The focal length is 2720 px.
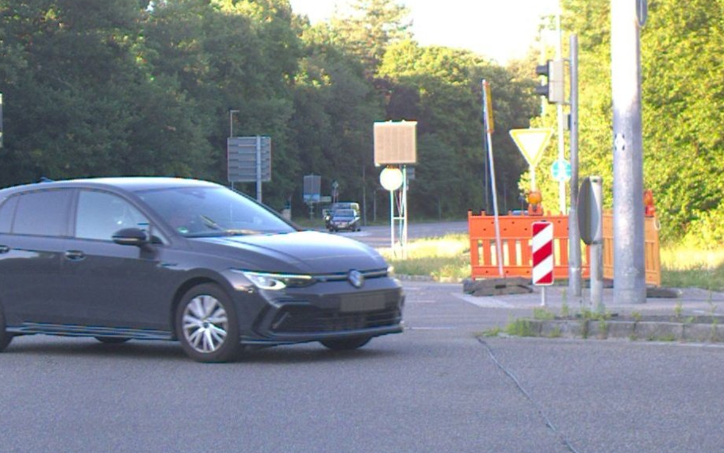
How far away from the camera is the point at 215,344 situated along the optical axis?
20982mm

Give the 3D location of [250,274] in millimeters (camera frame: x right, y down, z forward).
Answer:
(-858, 374, 21040)

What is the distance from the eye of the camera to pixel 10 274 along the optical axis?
875 inches

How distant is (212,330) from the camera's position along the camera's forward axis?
69.0 feet

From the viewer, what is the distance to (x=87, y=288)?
21763 millimetres

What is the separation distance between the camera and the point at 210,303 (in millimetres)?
20984

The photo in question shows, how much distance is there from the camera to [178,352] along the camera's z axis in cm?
2104

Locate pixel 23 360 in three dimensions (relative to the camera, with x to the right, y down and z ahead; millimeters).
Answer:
(-2710, 1066, 21660)

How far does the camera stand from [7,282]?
73.4 feet

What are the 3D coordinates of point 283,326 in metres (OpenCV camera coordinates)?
(-0.60, 0.77, 20.93)

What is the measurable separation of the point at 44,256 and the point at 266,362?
241 centimetres

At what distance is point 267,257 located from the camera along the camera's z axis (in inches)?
838

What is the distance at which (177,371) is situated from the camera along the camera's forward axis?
19937mm
